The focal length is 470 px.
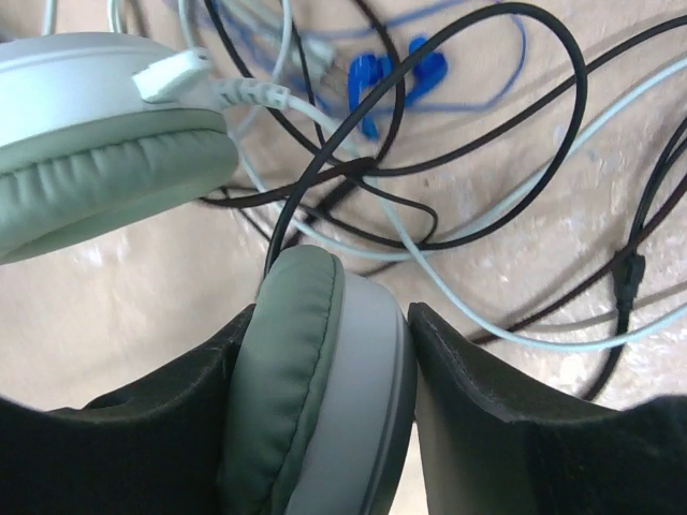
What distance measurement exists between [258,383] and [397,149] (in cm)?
17.0

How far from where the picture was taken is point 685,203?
0.703 ft

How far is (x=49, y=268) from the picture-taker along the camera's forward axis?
292 millimetres

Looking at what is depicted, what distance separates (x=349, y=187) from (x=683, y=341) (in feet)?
0.59

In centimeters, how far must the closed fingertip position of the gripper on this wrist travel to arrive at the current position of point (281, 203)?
11.8

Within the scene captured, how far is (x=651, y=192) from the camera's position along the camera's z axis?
213 mm

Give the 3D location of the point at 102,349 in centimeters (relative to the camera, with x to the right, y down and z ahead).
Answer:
(-15.4, 5.8, 29.4)

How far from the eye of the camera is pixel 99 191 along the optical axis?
0.12 metres

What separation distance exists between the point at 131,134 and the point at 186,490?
0.09 metres

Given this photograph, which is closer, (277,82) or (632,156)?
(632,156)

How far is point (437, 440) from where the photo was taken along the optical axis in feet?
0.32

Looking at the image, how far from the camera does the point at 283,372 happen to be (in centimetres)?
9.4

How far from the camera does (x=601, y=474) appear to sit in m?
0.04

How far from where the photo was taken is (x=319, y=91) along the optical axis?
0.24 m

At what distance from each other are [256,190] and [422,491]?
7.71 inches

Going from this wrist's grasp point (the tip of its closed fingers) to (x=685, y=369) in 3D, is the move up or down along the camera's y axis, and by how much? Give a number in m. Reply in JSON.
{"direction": "down", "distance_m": 0.037}

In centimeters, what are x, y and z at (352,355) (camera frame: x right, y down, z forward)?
(0.2, 2.1, 10.1)

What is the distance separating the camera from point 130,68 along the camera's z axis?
0.12 metres

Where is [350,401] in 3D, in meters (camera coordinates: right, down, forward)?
(0.001, 0.029, 0.094)

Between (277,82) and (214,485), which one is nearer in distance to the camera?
(214,485)

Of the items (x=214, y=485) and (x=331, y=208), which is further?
(x=331, y=208)

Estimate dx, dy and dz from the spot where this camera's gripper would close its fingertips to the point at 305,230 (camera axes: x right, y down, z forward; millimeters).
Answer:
(-18, -32, 103)

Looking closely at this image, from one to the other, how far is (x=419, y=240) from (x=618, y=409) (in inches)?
5.25

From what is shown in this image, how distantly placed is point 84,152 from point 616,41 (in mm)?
222

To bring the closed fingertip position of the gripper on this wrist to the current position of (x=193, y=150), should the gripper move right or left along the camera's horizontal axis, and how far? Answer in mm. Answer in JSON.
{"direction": "left", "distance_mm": 39}
